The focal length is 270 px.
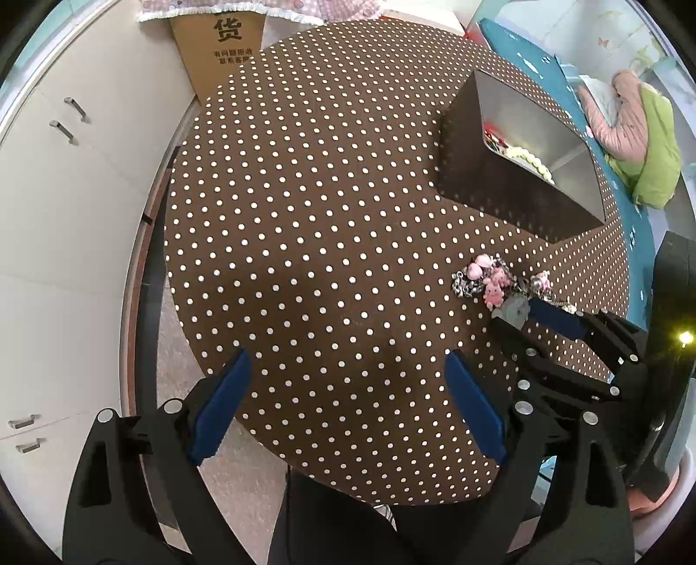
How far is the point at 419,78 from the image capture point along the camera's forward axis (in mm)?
207

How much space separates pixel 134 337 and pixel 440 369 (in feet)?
3.407

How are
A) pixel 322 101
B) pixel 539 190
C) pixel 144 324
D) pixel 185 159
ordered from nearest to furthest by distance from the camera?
pixel 539 190 → pixel 185 159 → pixel 322 101 → pixel 144 324

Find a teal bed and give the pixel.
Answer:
(543, 65)

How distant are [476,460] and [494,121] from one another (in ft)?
0.963

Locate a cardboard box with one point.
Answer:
[230,39]

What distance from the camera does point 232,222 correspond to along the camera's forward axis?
6.39 inches

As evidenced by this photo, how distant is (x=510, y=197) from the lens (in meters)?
0.160

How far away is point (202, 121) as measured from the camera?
169 millimetres

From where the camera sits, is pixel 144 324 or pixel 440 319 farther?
pixel 144 324

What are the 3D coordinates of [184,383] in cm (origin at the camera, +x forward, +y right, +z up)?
(75.5, -57.6, -35.4)

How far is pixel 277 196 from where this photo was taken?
6.67 inches

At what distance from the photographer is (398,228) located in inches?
7.01

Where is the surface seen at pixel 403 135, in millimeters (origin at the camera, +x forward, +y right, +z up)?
(191, 44, 119)

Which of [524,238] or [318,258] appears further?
[524,238]

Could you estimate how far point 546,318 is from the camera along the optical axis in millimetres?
154

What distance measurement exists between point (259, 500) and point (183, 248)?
3.322 ft

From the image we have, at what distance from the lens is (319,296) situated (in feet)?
0.539

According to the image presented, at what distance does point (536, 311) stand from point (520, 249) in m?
0.059
